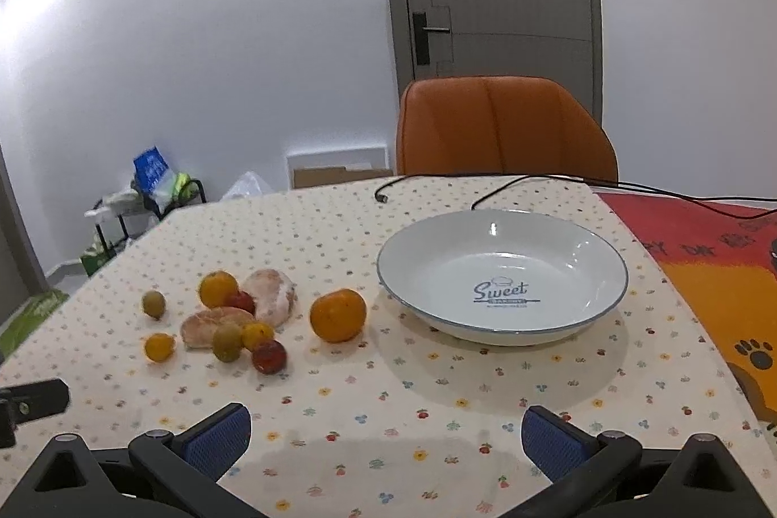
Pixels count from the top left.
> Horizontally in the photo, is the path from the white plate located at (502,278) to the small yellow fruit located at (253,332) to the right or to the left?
left
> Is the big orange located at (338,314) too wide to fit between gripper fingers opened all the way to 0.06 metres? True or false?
false
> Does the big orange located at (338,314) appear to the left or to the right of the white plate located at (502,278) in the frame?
left
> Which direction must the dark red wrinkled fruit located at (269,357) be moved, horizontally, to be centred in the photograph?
right
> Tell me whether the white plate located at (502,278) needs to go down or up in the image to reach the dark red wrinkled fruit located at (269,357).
down
